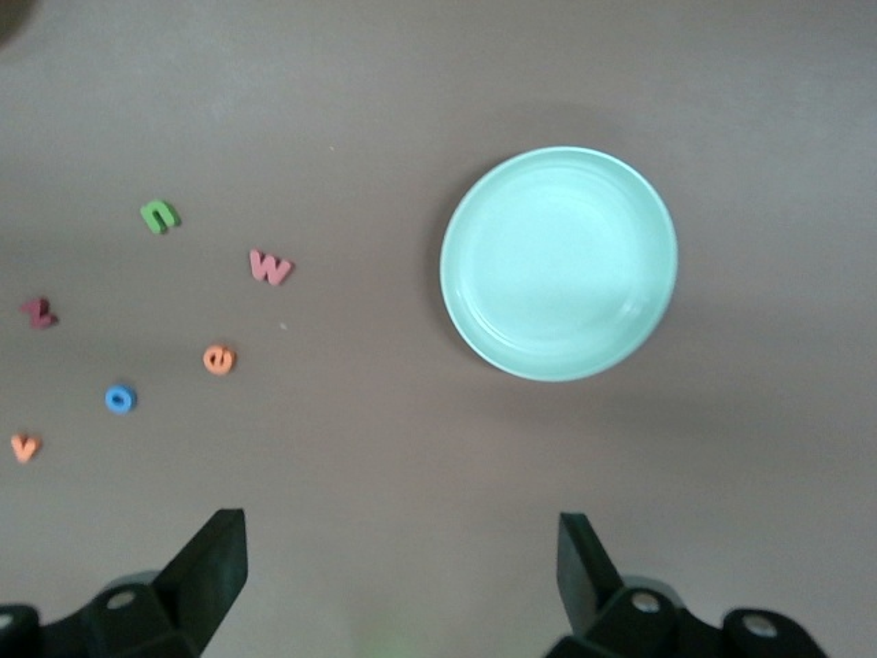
Prompt: Measure the width of the blue plate from the image. Measure in inches. Reply in plain English.
Response: About 7.8 inches.

Prompt: For this image, determine the depth of the blue plate. Measure in inches. Reply in plain English.
Response: 18.2 inches or so.

